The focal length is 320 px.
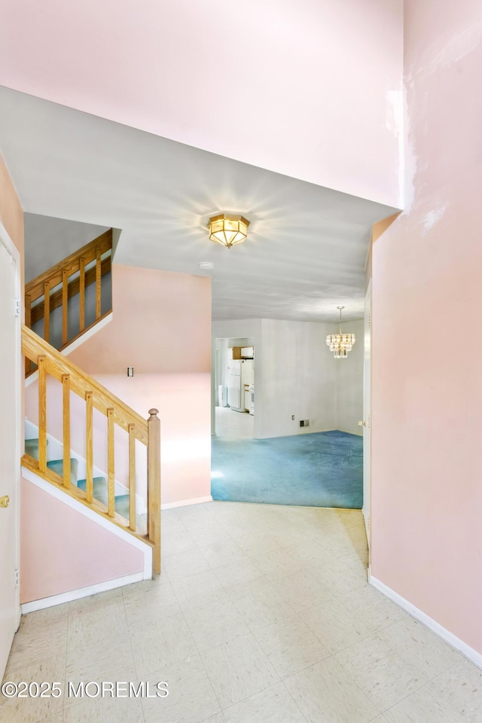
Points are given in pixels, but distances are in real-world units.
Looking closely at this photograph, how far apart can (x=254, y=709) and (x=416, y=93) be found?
3274mm

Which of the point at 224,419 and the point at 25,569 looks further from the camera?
the point at 224,419

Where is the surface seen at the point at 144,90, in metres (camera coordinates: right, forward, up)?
(-0.41, 1.37, 1.15)

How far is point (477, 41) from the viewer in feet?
5.26

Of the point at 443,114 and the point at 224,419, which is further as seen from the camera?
the point at 224,419

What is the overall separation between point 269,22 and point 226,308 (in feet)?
13.4

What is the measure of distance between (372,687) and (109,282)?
386 cm

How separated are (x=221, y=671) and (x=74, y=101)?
262cm

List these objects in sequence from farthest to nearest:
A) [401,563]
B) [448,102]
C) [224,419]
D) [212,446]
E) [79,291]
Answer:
[224,419]
[212,446]
[79,291]
[401,563]
[448,102]

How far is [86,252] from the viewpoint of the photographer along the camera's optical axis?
3264 millimetres

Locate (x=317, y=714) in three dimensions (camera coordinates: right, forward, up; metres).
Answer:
(0.33, 1.39, -1.52)

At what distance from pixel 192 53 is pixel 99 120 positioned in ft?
1.78

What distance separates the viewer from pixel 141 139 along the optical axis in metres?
1.43

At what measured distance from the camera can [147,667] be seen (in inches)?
63.7

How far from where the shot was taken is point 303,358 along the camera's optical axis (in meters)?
7.29

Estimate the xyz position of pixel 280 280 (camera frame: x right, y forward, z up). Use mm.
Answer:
(458, 3752, 938)

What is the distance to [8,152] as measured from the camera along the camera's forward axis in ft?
5.00

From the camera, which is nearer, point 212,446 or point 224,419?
point 212,446

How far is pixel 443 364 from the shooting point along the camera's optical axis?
181cm

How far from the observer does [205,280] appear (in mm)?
3633

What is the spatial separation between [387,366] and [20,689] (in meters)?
2.59

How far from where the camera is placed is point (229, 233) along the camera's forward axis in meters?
2.16

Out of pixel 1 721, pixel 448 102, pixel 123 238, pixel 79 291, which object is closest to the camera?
pixel 1 721
